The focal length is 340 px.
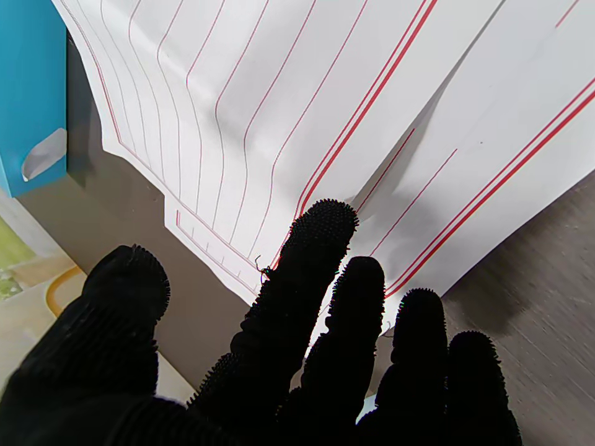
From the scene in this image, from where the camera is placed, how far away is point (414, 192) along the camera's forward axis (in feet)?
0.448

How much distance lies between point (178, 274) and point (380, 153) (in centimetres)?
24.5

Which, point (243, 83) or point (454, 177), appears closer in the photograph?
point (454, 177)

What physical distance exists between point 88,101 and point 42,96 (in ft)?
0.108

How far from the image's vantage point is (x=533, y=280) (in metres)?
0.127

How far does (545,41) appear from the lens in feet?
0.303

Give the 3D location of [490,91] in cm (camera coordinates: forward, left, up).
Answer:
(10.5, -5.8, 4.0)

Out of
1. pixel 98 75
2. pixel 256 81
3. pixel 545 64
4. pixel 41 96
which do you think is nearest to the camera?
pixel 545 64

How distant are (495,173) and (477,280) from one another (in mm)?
48

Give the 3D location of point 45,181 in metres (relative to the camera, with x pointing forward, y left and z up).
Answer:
(0.333, 0.251, 0.042)

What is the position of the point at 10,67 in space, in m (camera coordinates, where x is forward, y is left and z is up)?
(0.210, 0.180, 0.097)

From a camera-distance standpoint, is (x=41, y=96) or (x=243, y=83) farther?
(x=41, y=96)

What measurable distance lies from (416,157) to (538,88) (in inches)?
1.62

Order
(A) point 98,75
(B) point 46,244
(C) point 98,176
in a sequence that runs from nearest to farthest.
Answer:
(A) point 98,75 → (C) point 98,176 → (B) point 46,244

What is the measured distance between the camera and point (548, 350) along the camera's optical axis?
0.451 feet

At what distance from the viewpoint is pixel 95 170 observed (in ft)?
1.003

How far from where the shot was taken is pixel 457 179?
4.88 inches

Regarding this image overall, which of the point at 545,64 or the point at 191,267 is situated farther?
the point at 191,267

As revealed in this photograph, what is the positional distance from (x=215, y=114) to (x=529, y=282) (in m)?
0.152

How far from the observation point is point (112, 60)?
0.640 ft

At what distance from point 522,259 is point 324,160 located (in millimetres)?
85

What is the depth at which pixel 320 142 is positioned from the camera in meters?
0.147

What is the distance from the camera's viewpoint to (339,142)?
142mm
